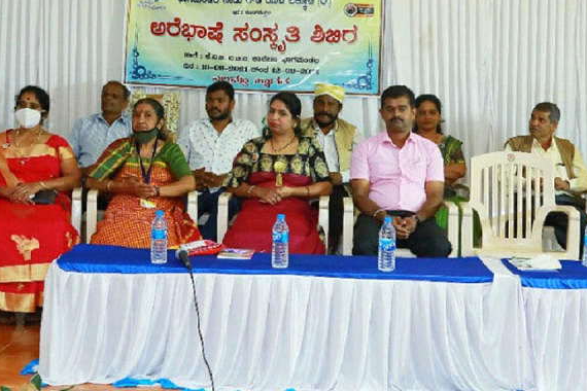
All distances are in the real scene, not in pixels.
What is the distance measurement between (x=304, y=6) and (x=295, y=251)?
2427 millimetres

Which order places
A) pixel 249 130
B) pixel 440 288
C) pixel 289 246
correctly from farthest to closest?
1. pixel 249 130
2. pixel 289 246
3. pixel 440 288

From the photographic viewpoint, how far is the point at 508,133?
21.8 ft

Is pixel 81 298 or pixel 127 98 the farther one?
pixel 127 98

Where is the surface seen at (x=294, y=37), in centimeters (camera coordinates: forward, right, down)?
(661, 0, -114)

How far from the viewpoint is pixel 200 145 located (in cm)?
595

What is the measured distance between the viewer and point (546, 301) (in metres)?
3.66

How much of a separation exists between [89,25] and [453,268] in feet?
12.6

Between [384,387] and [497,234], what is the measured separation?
4.57ft

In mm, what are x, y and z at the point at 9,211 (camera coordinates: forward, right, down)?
(4819, -1479, 82)

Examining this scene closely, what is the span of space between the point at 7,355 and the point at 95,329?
71cm

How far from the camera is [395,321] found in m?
3.71

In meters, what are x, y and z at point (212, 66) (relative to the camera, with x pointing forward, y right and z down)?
(6.63, -0.58, -0.93)

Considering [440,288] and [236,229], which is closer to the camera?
[440,288]

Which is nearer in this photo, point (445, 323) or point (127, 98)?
point (445, 323)

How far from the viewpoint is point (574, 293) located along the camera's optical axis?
3.66m

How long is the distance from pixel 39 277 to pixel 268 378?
5.13ft

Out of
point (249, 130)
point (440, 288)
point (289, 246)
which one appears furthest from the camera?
point (249, 130)

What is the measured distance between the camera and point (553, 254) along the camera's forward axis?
4.70 metres

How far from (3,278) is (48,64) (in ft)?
7.99

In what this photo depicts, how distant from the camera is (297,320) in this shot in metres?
3.68

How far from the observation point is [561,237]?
5.46 m

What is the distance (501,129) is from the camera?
666cm
